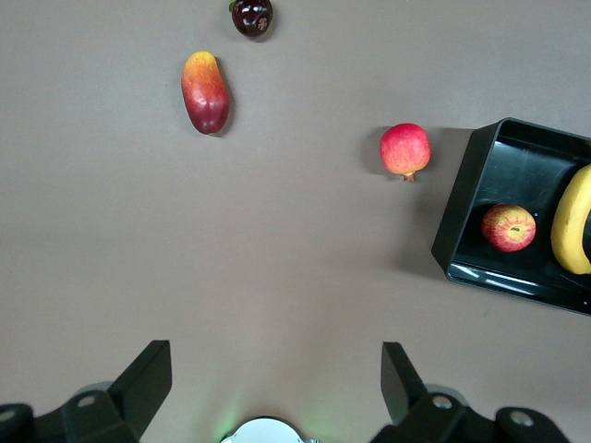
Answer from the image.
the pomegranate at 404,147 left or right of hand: right
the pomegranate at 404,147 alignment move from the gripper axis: right 6.5 inches and up 5.7 inches
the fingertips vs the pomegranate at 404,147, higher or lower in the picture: lower
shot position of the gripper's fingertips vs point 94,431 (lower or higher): higher
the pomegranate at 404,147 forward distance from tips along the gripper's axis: 14.6 inches
